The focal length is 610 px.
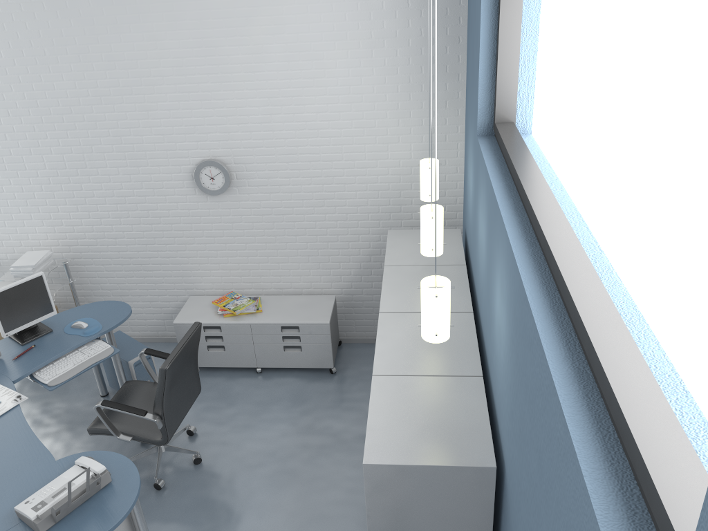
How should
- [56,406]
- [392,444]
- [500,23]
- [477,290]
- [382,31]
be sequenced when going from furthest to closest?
[56,406] > [382,31] > [477,290] > [500,23] > [392,444]

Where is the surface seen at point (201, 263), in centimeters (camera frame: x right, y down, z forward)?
(-125, -2, 504)

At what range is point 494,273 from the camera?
2.66 metres

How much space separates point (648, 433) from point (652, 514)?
15 cm

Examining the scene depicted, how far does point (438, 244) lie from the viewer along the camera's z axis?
3.21 metres

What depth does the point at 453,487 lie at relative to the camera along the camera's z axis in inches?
96.3

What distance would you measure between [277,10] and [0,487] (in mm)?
3227

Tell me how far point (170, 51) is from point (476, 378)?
3.09 meters

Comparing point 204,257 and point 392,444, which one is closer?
point 392,444

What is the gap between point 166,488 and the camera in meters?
3.89

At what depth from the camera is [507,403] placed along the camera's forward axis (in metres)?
2.31

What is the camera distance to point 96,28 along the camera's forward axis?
14.0ft

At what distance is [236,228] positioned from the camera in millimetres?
4860

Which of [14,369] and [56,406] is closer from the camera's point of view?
[14,369]

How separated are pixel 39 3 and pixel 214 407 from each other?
122 inches

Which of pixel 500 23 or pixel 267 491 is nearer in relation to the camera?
pixel 500 23

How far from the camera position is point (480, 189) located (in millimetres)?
3241

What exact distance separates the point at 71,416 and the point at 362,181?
2794 mm

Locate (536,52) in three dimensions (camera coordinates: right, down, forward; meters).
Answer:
(0.96, -1.11, 3.20)

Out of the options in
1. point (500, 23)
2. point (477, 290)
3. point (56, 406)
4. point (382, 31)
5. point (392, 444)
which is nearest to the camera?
point (392, 444)

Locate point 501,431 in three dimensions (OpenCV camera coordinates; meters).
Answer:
(0.60, 0.67, 2.48)

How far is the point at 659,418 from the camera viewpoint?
1.22 meters

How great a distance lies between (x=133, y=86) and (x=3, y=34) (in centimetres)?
96
